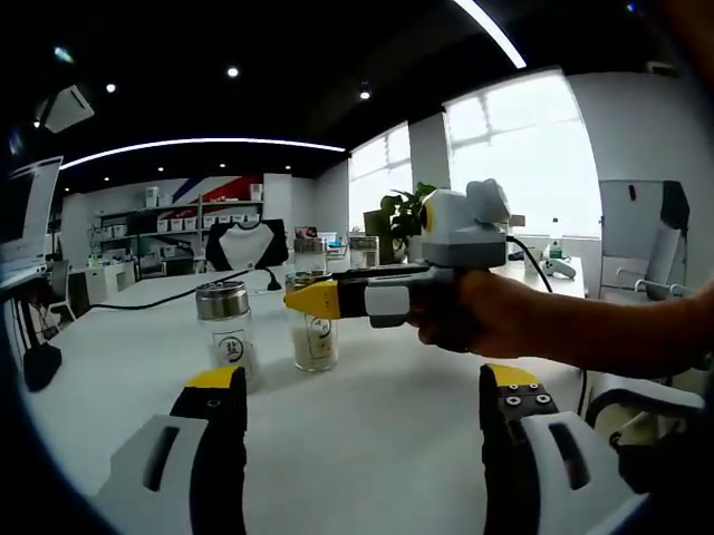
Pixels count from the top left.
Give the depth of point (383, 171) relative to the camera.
Approximately 3575 millimeters.
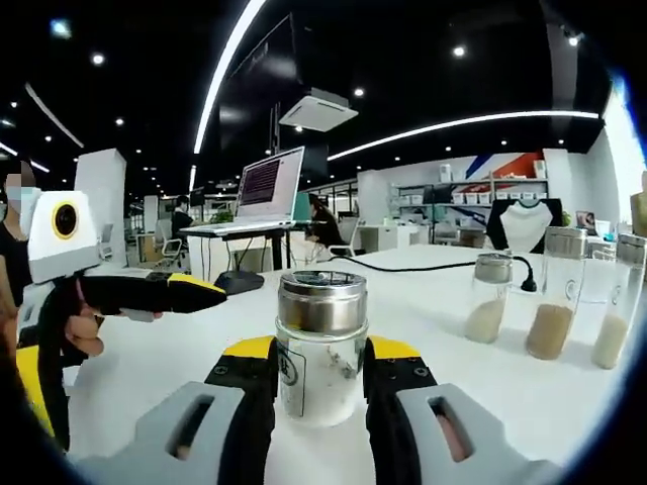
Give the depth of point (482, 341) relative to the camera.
Approximately 157 millimeters.
